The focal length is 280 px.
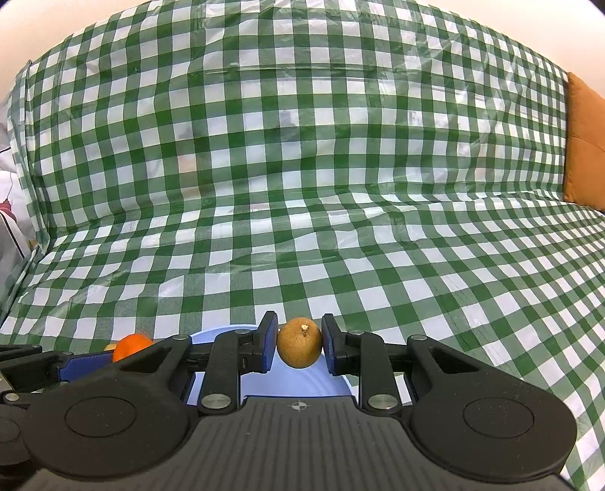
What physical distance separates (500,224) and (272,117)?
0.476 meters

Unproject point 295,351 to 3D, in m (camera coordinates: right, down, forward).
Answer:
(-0.002, 0.044, 0.120)

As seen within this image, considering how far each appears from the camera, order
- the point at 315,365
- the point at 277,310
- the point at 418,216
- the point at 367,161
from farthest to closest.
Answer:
the point at 367,161 > the point at 418,216 > the point at 277,310 > the point at 315,365

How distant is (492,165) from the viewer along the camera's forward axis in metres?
0.520

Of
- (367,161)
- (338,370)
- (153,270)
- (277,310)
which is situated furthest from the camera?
(367,161)

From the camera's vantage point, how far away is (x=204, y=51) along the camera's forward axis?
0.364 m

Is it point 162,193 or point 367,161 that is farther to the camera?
point 367,161

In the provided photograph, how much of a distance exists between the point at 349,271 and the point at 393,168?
271mm

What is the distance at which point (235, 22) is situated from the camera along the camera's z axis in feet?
1.153

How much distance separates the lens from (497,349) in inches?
10.05

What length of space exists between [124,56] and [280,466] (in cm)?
57.8

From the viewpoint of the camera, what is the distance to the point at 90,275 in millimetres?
350

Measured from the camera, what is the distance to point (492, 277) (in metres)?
0.340

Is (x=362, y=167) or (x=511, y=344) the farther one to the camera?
(x=362, y=167)

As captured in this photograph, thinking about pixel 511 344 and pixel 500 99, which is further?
pixel 500 99

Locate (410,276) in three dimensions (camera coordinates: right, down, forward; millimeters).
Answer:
(144, 31, 349)

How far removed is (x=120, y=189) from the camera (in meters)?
0.436

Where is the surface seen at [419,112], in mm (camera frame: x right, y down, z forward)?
(229, -271, 461)

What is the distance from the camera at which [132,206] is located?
450 mm

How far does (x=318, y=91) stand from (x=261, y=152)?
14.9cm

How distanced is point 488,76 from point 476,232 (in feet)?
1.249

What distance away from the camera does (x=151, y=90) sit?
1.220 ft

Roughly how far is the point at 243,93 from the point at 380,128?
0.252 meters
